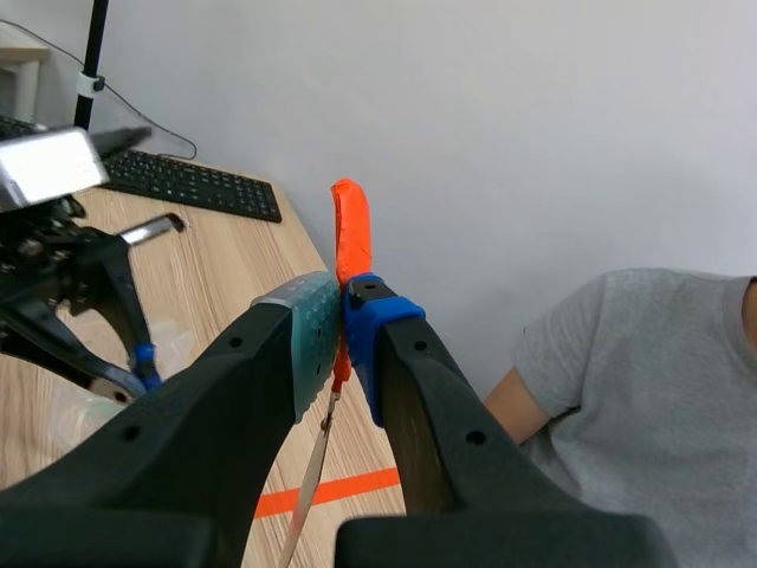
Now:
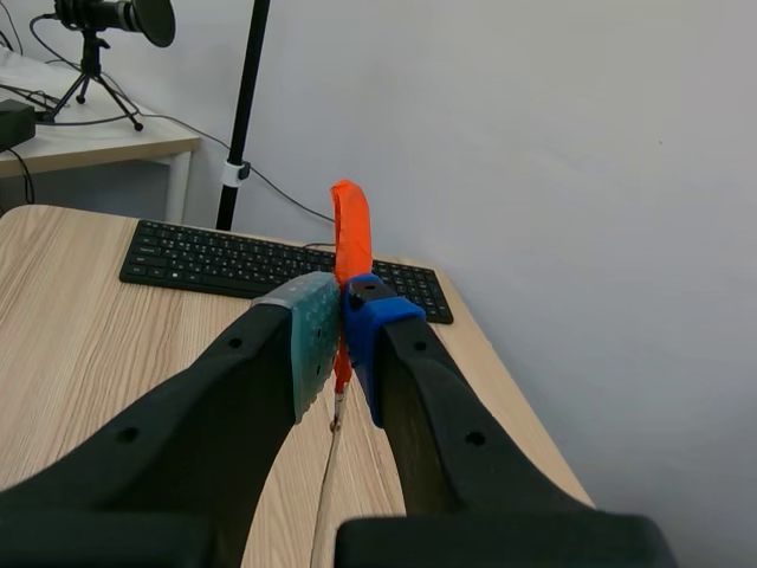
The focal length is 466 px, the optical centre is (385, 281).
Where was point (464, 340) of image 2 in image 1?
[289, 235]
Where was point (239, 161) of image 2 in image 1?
[94, 74]
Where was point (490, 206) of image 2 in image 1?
[316, 133]
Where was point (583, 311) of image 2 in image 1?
[384, 220]
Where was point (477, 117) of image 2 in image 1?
[305, 59]
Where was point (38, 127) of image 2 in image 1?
out of view
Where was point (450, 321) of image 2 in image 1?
[278, 220]
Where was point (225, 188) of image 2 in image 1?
[80, 97]
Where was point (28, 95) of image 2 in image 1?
out of view
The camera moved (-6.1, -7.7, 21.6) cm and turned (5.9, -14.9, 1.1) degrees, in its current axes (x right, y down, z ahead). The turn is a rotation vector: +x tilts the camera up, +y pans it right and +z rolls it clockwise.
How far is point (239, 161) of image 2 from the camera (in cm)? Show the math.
Same point in image 1: (94, 74)
Lens distortion: small
Corrected for the turn = (94, 74) rotated by (-5.9, 14.9, -1.1) degrees = (246, 152)
Shift in y = 152 − 161 = -9 px, too small to triangulate
Depth by eye ≈ 66.4 cm
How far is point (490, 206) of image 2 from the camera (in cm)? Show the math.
Same point in image 1: (316, 133)
Lens distortion: small
Corrected for the turn = (316, 133) rotated by (-5.9, 14.9, -1.1) degrees = (436, 185)
Shift in x = 436 − 490 = -54 px
Pixels from centre = 436 − 385 = 51 px
Depth = (focal length × move right − pixels from centre × move ahead) ÷ shift = (466 × (-6.1) − 51 × 21.6) ÷ (-54) = (-2842.6 − 1101.6) ÷ (-54) = -3944.2 ÷ (-54) = 73.0 cm
